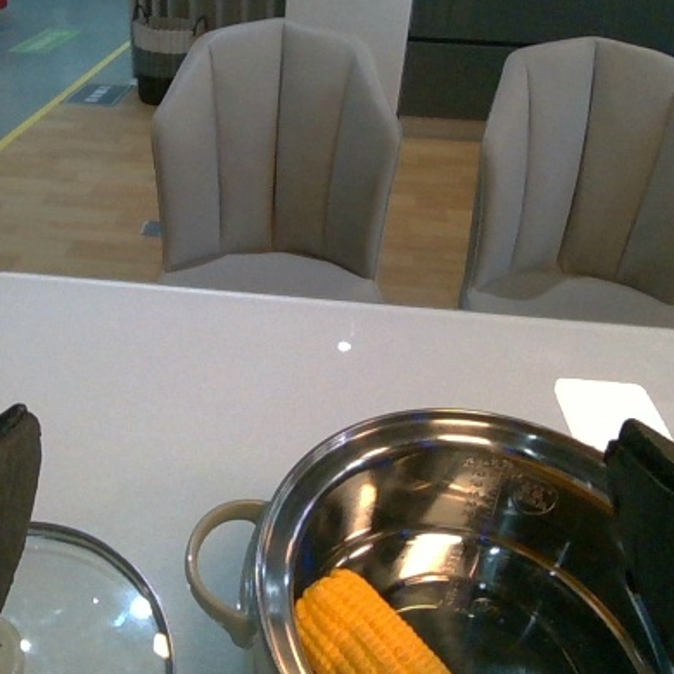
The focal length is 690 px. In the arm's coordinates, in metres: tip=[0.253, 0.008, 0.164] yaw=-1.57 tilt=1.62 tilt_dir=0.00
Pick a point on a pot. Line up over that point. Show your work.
Pot: at (493, 491)
Going straight down, the gripper lands: below the picture
Offset right in the picture ≈ 0.140 m
Offset up in the picture ≈ 0.227 m
Picture right, in the arm's axes = (cos(yaw), sin(yaw)) = (cos(-1.57), sin(-1.57)) = (0.001, -1.000)
Picture up, in the arm's axes = (-sin(yaw), cos(yaw)) = (1.000, 0.001)
Move = offset right × picture right + offset up × picture up = 0.140 × (0.001, -1.000) + 0.227 × (1.000, 0.001) = (0.227, -0.140) m
Target = tip + move = (0.253, 0.008) + (0.227, -0.140) = (0.480, -0.132) m
Length of the move = √(0.227² + (-0.140)²) = 0.267 m
Lined up to begin with (within 0.02 m)? 0.267 ≥ 0.02, so no
